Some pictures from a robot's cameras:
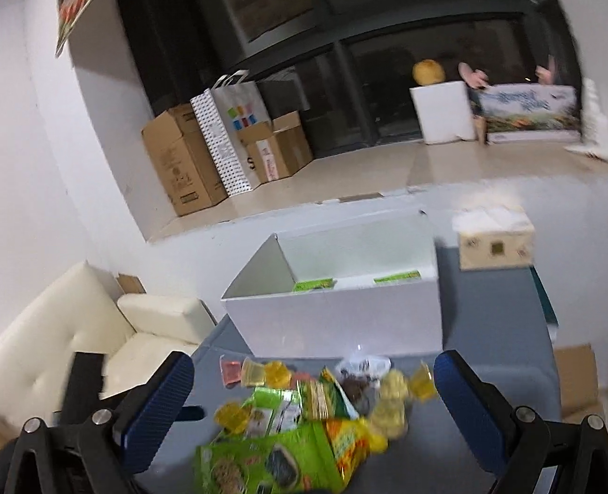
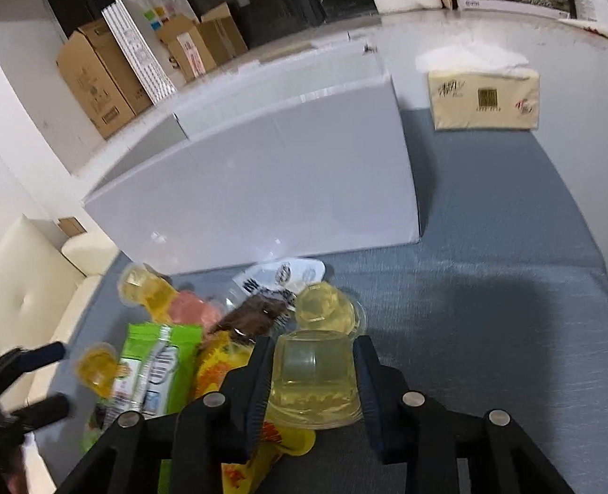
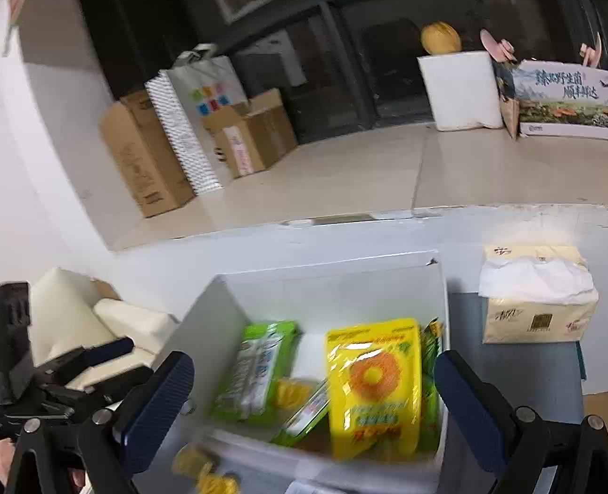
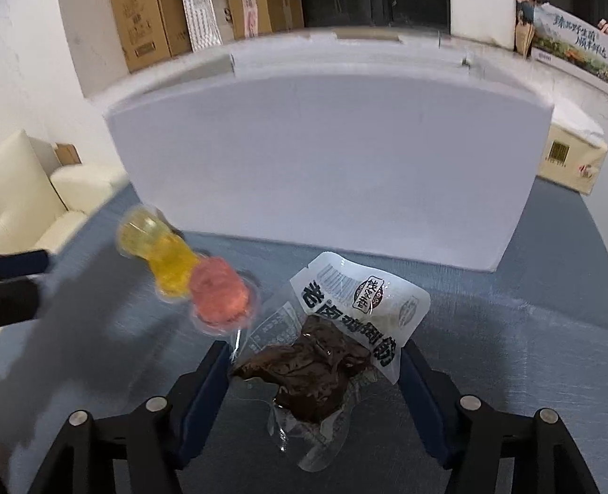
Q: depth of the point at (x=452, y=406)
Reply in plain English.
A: About 0.066 m from the camera.
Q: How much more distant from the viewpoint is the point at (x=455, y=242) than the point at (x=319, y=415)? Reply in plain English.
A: Just about 0.059 m.
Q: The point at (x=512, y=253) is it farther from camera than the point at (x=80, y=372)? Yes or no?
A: Yes.
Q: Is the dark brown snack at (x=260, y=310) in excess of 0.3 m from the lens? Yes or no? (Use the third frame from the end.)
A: No.
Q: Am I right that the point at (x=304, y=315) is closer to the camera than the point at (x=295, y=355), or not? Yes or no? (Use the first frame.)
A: Yes.
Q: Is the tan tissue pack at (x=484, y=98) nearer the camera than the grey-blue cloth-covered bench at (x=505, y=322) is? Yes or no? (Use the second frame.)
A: No.
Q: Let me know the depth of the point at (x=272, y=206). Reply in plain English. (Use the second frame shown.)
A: I'd say 0.193 m.
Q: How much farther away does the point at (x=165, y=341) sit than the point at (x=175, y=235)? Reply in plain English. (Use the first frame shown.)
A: Roughly 0.189 m.
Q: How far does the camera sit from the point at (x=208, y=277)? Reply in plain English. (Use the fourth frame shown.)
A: Roughly 0.159 m.
